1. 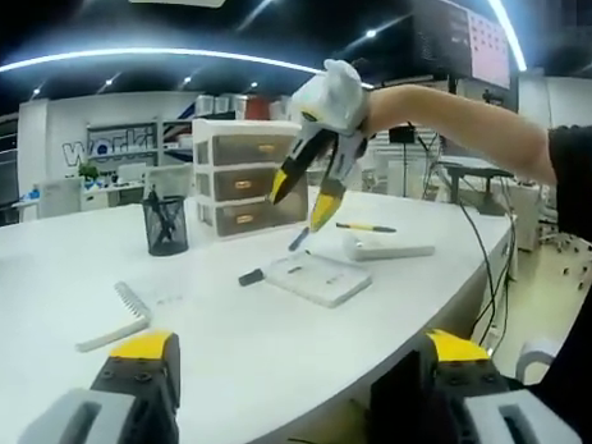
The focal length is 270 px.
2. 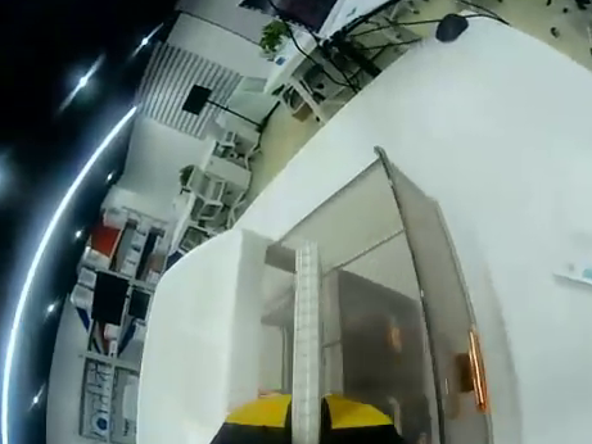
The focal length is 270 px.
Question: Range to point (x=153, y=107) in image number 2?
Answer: roughly 4218 mm

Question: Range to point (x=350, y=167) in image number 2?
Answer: roughly 525 mm

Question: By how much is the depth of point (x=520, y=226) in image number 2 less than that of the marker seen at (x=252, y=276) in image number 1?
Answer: 127 mm

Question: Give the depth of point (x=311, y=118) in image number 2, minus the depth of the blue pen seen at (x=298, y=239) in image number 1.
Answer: 2427 mm

